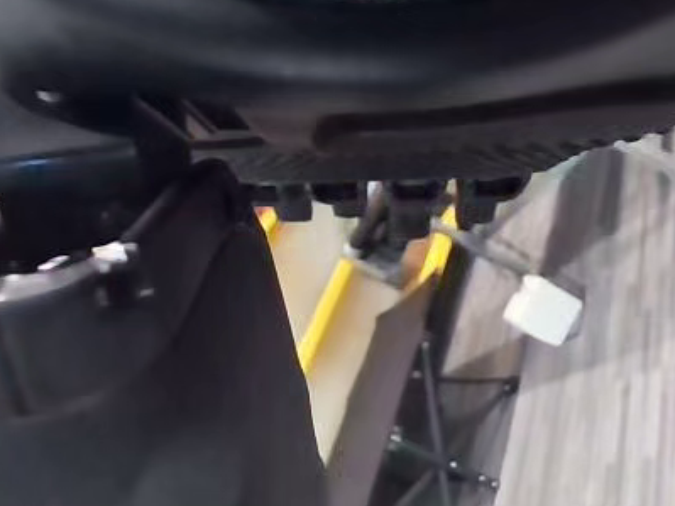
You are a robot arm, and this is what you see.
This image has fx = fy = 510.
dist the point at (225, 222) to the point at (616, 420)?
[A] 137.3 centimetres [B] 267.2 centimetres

A

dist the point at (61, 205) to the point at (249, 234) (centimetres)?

2.3 centimetres

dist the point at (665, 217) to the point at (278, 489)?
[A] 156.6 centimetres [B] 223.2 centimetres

A

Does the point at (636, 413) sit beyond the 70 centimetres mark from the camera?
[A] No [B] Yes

B

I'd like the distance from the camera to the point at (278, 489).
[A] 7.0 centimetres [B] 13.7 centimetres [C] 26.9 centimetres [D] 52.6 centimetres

A

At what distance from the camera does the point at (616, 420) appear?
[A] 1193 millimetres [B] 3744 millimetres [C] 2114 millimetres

A

